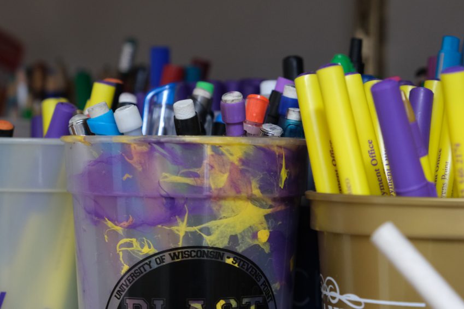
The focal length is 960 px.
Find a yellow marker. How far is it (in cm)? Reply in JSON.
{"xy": [462, 131], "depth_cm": 38.5}
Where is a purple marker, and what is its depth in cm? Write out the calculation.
Position in the image: (400, 141)
Opposite edges: (382, 81), (416, 196)
Span in pixels = √((416 - 382)² + (196 - 81)²) = 120 px
Physical span ≈ 4.8 cm
Distance from the camera = focal length × physical span / span in pixels = 960 × 4.8 / 120 = 38.4 cm
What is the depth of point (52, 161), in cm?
47.6
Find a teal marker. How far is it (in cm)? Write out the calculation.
Position in the image: (448, 54)
Opposite edges: (438, 78), (454, 36)
Span in pixels = √((454 - 438)² + (78 - 36)²) = 45 px
Physical span ≈ 2.3 cm
Distance from the camera = focal length × physical span / span in pixels = 960 × 2.3 / 45 = 49.1 cm
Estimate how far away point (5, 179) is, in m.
0.47
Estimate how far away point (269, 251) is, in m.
0.43
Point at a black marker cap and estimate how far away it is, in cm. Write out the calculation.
Position in the image: (356, 54)
Opposite edges: (353, 37), (358, 73)
Span in pixels = √((358 - 353)² + (73 - 37)²) = 36 px
Physical span ≈ 2.0 cm
Distance from the camera = focal length × physical span / span in pixels = 960 × 2.0 / 36 = 53.3 cm
